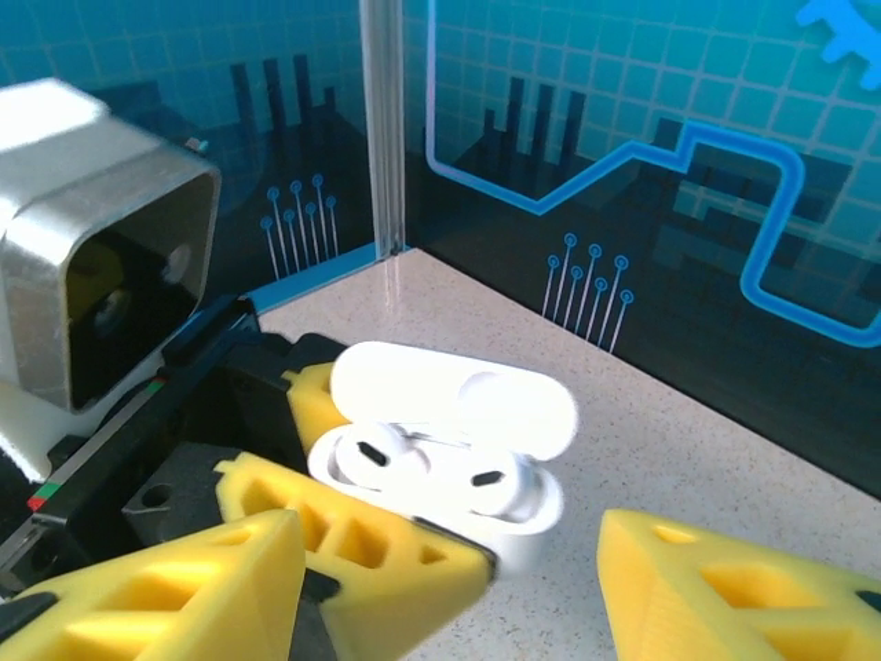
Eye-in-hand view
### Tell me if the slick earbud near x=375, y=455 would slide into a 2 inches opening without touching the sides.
yes

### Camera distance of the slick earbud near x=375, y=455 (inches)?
5.1 inches

